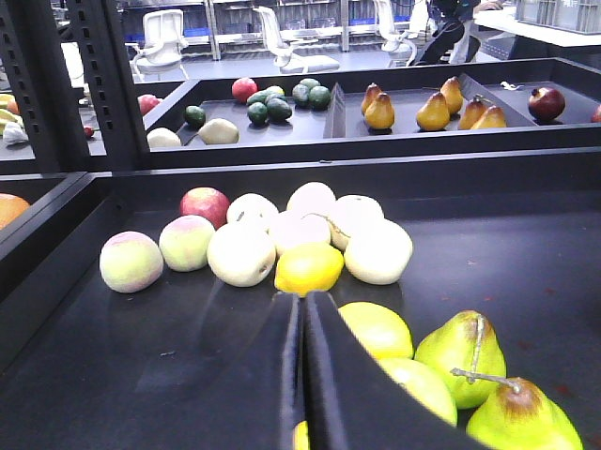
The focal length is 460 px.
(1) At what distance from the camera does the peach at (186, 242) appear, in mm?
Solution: 618 millimeters
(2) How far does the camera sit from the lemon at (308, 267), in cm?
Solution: 54.4 centimeters
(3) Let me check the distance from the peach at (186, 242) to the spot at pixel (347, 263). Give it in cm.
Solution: 21.5 centimeters
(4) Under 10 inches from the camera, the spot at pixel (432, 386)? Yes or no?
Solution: no
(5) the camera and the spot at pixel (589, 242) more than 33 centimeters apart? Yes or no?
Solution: yes
